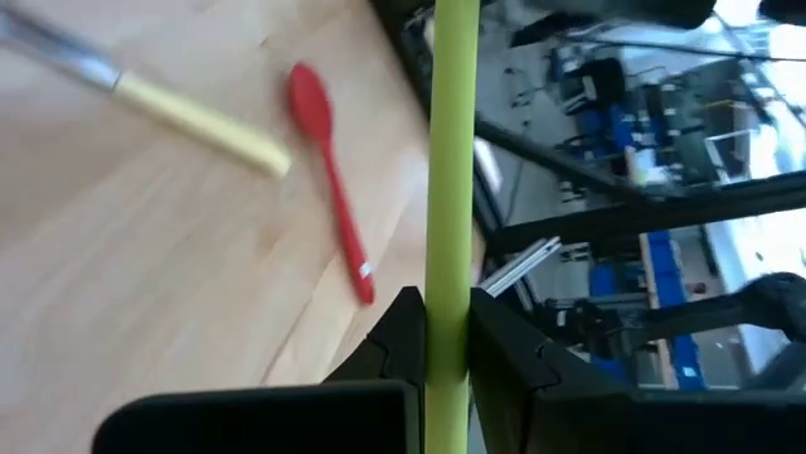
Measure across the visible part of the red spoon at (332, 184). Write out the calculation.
Actual size ≈ 19.7 cm
Edge pixels: (298, 63), (366, 303)
Size in the image = √((366 − 298)² + (303 − 63)²) = 249 px
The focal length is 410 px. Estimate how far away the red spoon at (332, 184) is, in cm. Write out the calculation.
Distance from the camera = focal length × actual size / size in the image = 410 × 19.7 / 249 = 32.4 cm
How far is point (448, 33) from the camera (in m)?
0.097
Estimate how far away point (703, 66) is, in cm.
385.5
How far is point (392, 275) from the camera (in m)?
0.388
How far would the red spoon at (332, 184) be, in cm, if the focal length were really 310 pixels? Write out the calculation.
Distance from the camera = focal length × actual size / size in the image = 310 × 19.7 / 249 = 24.5 cm
